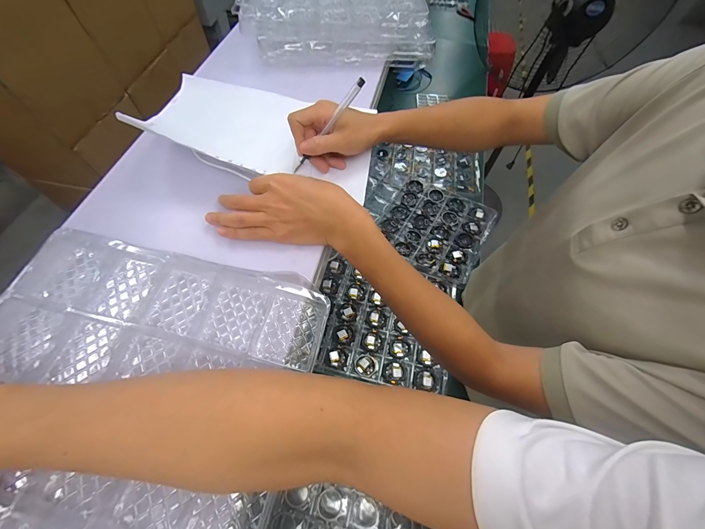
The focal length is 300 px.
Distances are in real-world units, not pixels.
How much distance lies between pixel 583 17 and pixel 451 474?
4.750ft

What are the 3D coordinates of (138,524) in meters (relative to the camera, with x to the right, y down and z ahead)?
(-0.155, 0.189, 0.217)

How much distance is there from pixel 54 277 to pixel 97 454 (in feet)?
0.702

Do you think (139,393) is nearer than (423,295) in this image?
Yes

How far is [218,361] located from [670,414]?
371mm

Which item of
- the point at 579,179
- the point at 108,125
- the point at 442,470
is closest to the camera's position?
the point at 442,470

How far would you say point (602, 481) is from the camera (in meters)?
0.149

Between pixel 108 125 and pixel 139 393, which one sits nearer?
pixel 139 393

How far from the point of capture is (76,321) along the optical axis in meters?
0.287

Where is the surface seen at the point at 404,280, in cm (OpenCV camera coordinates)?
(5.6, 1.7, 32.0)

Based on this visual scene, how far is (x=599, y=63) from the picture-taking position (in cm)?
124.1

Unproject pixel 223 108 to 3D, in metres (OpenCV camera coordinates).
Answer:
(-0.190, -0.229, 0.441)

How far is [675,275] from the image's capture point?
253mm

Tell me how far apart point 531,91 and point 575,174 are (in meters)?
1.254

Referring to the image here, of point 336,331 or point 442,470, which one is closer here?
point 442,470

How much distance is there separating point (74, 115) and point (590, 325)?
195.4cm

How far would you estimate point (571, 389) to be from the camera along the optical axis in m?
0.275

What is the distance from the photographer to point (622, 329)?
0.916 ft

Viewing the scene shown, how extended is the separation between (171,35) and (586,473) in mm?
2496

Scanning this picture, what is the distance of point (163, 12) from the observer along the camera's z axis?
1.700 meters

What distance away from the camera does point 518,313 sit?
1.484 ft

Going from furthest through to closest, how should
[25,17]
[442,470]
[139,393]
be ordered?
[25,17]
[139,393]
[442,470]

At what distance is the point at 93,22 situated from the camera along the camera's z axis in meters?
1.353
